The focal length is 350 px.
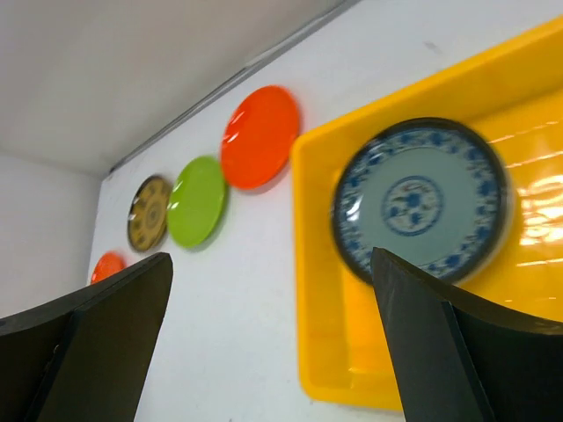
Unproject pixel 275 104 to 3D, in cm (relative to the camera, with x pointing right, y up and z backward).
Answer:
(-1.0, 14.9, -47.4)

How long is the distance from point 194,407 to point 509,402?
1.604ft

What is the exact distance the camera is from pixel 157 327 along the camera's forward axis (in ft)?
0.43

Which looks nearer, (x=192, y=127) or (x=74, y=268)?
(x=192, y=127)

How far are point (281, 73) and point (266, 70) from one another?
0.04m

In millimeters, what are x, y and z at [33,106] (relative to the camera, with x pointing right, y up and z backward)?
(-476, 204, -656)

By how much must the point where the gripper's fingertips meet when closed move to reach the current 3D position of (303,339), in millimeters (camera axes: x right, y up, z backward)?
(22, -90, -150)

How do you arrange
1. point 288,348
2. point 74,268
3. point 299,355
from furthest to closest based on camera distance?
point 74,268, point 288,348, point 299,355

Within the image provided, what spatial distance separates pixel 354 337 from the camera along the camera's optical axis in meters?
0.33

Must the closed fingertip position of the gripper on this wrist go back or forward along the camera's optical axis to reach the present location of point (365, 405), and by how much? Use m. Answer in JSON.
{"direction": "forward", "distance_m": 0.101}

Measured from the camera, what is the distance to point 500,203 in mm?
245

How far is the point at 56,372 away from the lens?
0.07 metres

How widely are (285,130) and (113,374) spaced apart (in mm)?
390

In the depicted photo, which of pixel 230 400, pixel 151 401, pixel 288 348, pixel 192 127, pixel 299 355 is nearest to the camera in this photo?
pixel 299 355

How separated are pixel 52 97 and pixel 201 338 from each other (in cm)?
51.9

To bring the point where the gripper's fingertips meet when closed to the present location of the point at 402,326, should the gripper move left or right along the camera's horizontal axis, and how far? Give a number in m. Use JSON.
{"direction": "right", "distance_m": 0.044}

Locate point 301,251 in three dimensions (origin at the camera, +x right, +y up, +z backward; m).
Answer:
(0.017, -0.035, -0.323)

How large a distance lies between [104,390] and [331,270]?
27.0cm

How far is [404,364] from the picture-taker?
11.0 centimetres

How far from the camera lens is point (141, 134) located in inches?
29.75

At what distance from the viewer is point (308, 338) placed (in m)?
0.30

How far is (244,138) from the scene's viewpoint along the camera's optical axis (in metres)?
0.51

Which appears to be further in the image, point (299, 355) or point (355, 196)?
point (355, 196)

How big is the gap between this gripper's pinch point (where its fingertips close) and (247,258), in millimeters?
315

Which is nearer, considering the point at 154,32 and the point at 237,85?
the point at 154,32

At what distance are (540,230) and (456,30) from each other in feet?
0.68

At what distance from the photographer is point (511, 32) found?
0.30m
